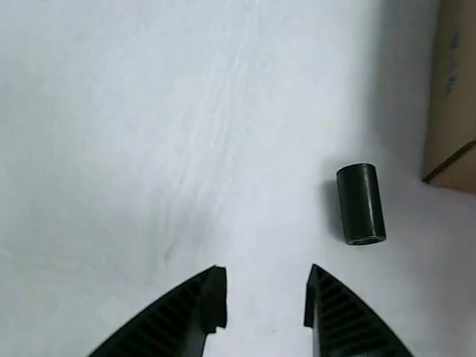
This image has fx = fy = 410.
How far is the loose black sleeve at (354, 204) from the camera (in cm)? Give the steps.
Physical size ≈ 1.9 cm
Edges: (338, 207), (381, 201)
Size in the image = sqrt((381 - 338)^2 + (207 - 201)^2) = 43 px
Depth = focal length * physical size / size in the image = 410 * 1.9 / 43 = 18.1 cm
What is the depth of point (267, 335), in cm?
18.5
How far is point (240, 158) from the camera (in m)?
0.210
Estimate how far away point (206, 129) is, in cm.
21.5
